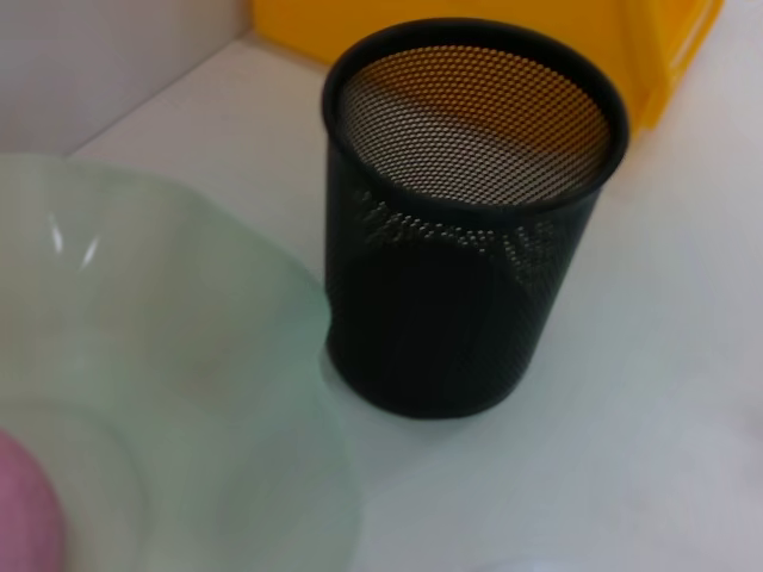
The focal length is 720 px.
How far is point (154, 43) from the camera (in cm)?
33.9
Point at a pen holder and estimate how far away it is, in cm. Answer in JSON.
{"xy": [471, 240], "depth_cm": 18.1}
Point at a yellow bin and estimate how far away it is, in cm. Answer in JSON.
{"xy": [572, 22], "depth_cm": 28.5}
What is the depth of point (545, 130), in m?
0.227
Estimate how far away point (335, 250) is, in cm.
21.7
